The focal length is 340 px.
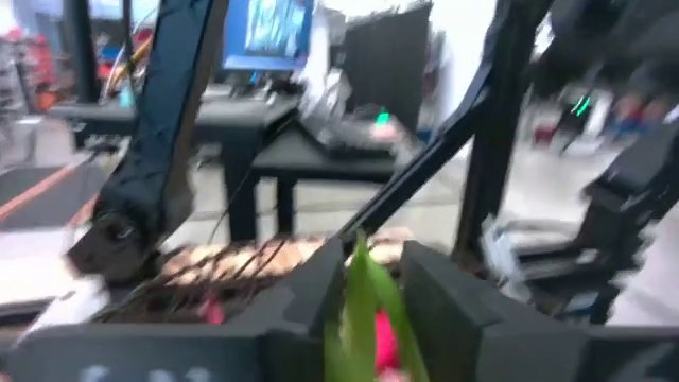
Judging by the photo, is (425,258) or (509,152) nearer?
(425,258)

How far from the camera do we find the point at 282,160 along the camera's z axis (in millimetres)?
516

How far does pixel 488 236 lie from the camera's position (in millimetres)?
361

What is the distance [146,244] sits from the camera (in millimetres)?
289

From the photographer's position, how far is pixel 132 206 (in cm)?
28.5

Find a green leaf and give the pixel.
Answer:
(361, 292)

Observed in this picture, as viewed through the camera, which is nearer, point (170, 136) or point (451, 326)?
point (451, 326)

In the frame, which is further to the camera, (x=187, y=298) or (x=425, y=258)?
(x=187, y=298)

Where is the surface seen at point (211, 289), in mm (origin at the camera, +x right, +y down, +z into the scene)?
(-114, 83, 299)

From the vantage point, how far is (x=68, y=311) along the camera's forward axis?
30.3 cm

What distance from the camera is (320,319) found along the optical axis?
0.063 m

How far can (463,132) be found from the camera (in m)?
0.329

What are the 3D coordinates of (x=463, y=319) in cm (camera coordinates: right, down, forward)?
(2.3, 2.4, 6.4)

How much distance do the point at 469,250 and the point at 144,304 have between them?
12.82 inches

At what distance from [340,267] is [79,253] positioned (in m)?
0.302

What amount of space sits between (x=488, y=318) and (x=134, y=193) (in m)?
0.300

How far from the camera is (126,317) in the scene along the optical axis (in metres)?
0.283

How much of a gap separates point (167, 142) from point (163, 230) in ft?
0.249
